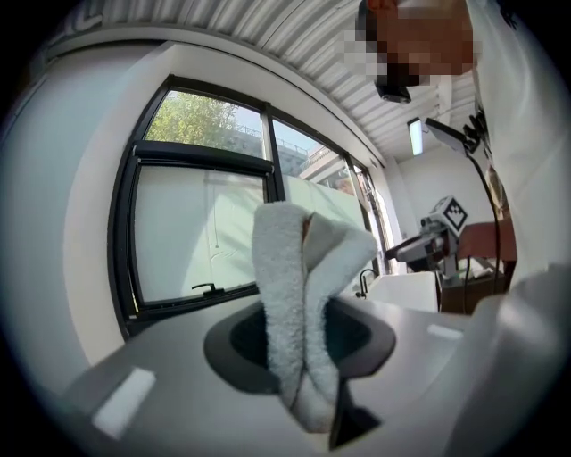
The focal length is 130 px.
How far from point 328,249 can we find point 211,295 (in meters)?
0.740

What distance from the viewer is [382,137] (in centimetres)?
190.2

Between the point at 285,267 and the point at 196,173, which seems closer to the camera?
the point at 285,267

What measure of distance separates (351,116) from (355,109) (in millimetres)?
121

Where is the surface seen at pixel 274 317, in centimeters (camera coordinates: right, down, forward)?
(-1.0, 5.8, 7.5)

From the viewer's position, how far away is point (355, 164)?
2.136 metres

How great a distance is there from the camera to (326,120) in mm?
1418

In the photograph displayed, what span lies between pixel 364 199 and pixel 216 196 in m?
2.053

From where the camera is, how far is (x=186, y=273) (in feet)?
1.845

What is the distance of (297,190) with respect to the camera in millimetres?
1139

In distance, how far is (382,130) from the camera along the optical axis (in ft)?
5.766

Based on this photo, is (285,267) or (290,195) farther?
(290,195)

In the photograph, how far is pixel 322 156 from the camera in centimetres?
163.5

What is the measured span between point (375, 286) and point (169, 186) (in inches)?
76.12

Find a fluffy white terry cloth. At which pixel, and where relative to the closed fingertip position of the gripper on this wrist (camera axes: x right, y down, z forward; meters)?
(290, 269), offset (-0.008, -0.028, -0.032)

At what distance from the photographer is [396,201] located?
2.418 metres

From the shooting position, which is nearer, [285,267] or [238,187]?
[285,267]

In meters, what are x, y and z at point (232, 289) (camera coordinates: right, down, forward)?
(-0.325, 0.359, 0.681)
